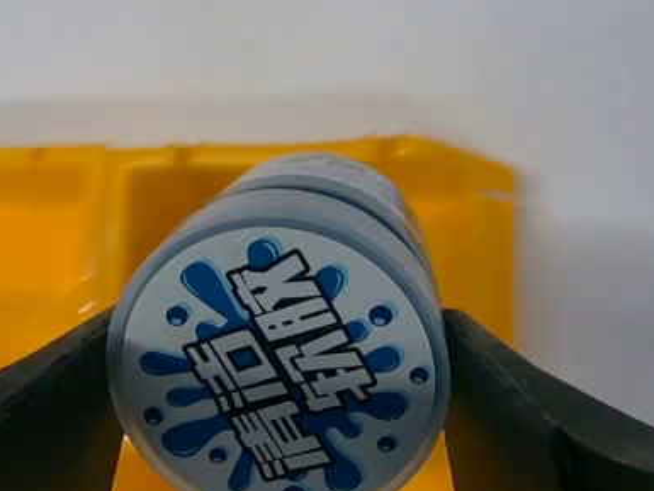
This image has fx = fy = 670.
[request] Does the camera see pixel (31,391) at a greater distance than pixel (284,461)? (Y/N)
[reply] N
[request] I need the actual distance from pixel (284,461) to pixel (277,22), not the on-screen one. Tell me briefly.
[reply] Around 30.4 centimetres, point to point.
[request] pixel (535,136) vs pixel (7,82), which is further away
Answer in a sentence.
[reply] Pixel (7,82) sits farther back.
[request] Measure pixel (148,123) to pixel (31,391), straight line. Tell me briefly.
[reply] approx 30.8 centimetres
